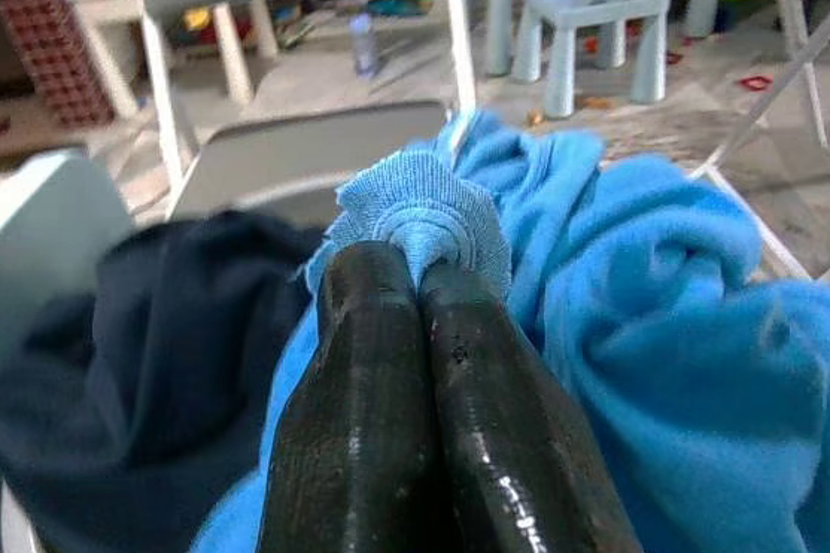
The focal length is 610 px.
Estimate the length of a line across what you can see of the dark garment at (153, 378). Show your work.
Actual span ≈ 14.7 cm
Edges: (43, 536), (267, 217)
Span in the image = sqrt((267 - 43)^2 + (536 - 217)^2) = 390 px
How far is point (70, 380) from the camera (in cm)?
26.2
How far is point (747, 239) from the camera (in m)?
0.153
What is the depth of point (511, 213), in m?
0.173
